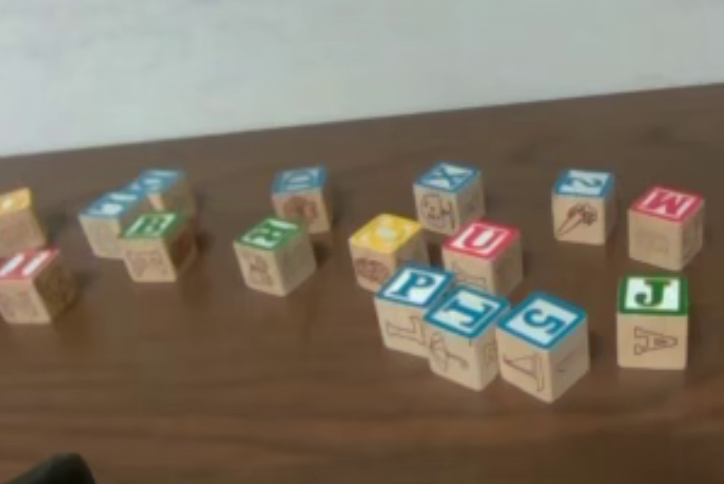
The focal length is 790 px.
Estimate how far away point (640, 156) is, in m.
0.521
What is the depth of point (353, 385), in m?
0.364
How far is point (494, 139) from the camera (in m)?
0.567
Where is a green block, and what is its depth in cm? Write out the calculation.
Location: (652, 293)
Edges: (620, 295), (686, 295)
Apparent size = 686 - 620 = 66 px
Physical size ≈ 2.8 cm
Distance = focal length × physical size / apparent size = 790 × 2.8 / 66 = 33.5 cm
